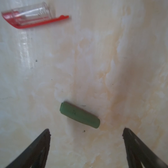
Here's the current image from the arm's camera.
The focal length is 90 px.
In the image, to point at the red cap at pixel (32, 15), up or down for the end effector?
up
How far must the arm move sideways so the gripper is aligned with the dark green cap at pixel (80, 115) in metres?
left: 0.007 m
Must the end effector translate rightward to align with the red cap at pixel (32, 15)? (Y/N)
N
how far is the red cap at pixel (32, 15) in front of gripper along the direction its pointing
[metres]
around 0.036 m
